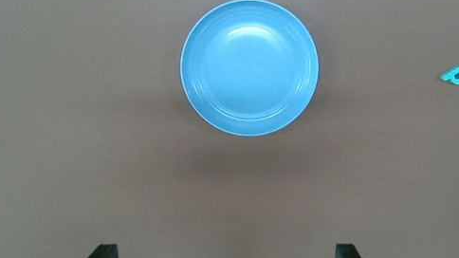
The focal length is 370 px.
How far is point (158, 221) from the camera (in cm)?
61.3
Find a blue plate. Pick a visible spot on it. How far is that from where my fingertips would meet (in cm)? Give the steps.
Where the fingertips would meet: pixel (228, 252), depth ~ 16.4 cm
Blue plate: pixel (249, 56), depth ~ 54.1 cm
Forward = object depth - fingertip depth = 54.1 - 16.4 = 37.7 cm
Right of the fingertips ~ 0.8 cm
Down from the fingertips ~ -14.6 cm
Straight-line distance = sqrt(forward**2 + right**2 + down**2) = sqrt(37.7**2 + 0.8**2 + (-14.6)**2) = 40.4 cm
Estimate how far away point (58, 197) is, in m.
0.600
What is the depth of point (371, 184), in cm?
59.9
